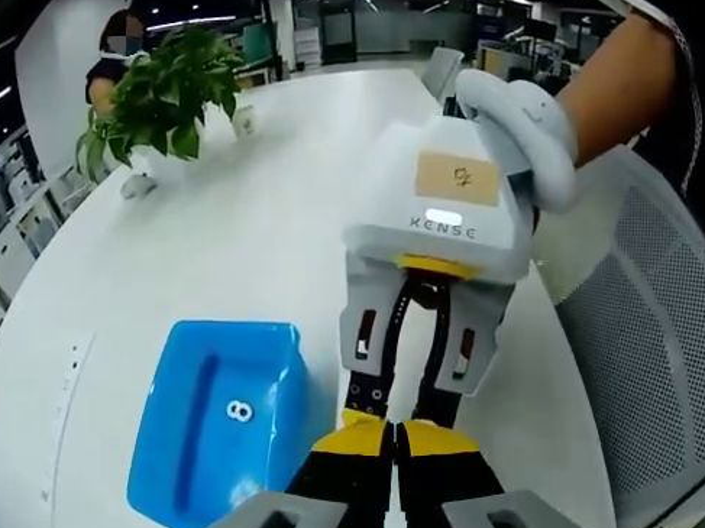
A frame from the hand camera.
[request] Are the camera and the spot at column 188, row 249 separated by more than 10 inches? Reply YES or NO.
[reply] YES
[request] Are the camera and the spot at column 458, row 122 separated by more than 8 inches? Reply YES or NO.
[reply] NO
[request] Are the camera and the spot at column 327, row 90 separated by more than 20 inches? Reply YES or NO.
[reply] YES
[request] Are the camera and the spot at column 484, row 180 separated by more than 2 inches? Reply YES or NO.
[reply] YES
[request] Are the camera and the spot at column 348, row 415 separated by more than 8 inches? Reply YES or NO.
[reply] NO
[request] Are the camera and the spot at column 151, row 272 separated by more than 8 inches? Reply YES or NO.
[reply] YES
